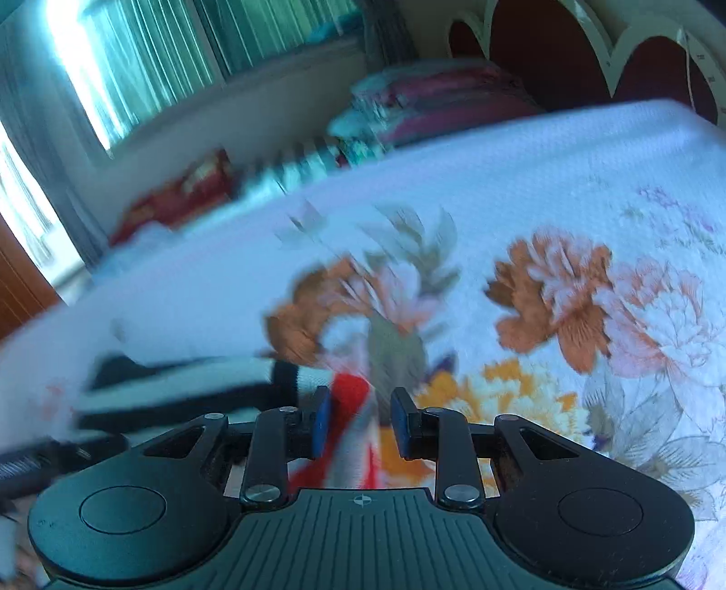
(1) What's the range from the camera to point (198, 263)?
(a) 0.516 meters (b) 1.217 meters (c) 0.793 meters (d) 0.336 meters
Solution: (d)
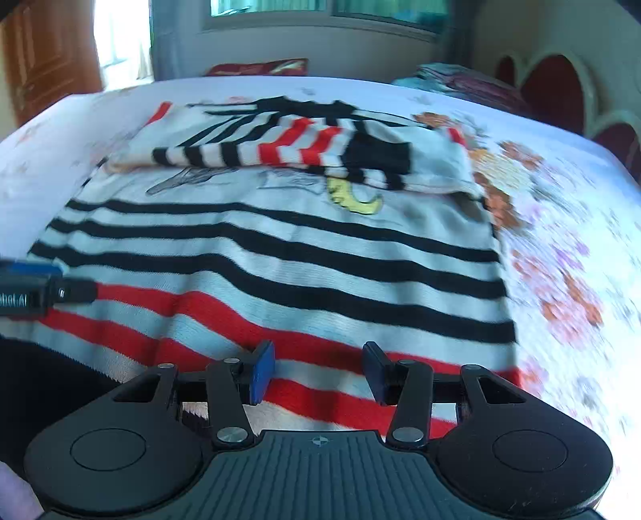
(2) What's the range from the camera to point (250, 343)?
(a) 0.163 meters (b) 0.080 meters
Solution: (a)
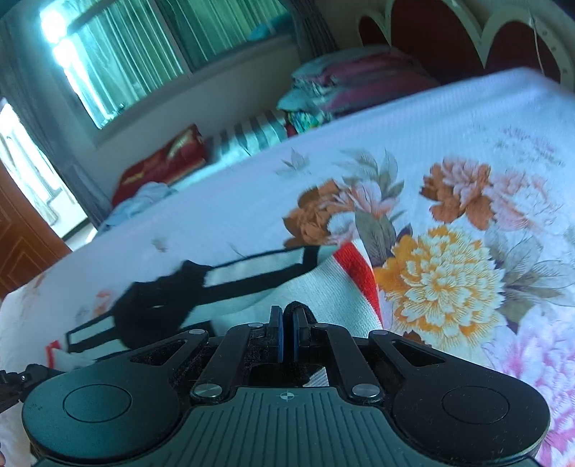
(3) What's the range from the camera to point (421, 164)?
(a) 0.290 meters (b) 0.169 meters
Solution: (a)
